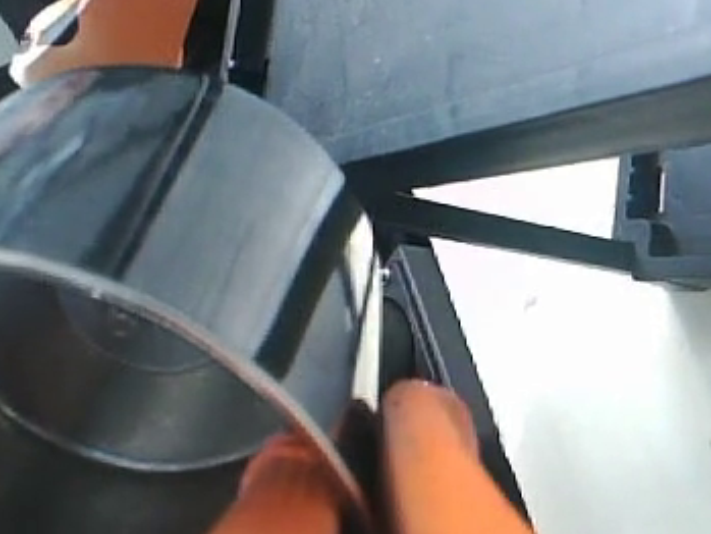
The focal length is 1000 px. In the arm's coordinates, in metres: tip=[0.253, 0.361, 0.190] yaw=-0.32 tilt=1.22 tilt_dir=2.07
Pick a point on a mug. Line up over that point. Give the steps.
Mug: pixel (33, 363)
Spot straight below the gripper: right of the image
Error right in the image ~ -0.055 m
Error up in the image ~ 0.017 m
Image right, in the arm's axes = (cos(yaw), sin(yaw)) = (cos(-0.32), sin(-0.32)) = (0.949, -0.315)
Image up, in the arm's axes = (-sin(yaw), cos(yaw)) = (0.315, 0.949)
Move = error right * image right + error up * image up = -0.055 * (0.949, -0.315) + 0.017 * (0.315, 0.949) = (-0.047, 0.033) m
Goal = tip + move = (0.253, 0.361) + (-0.047, 0.033) = (0.206, 0.394) m
Distance to move = sqrt((-0.047)**2 + 0.033**2) = 0.057 m
Lined up before moving (within 0.02 m)? 0.057 >= 0.02, so no
